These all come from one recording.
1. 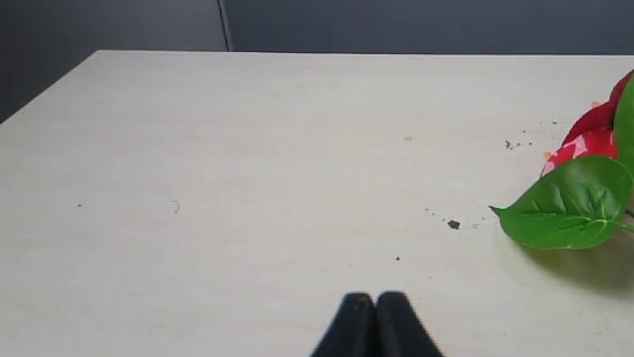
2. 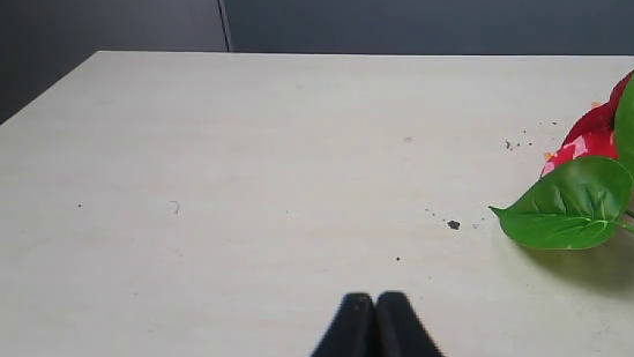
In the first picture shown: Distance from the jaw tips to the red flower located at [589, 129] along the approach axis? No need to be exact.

~28 cm

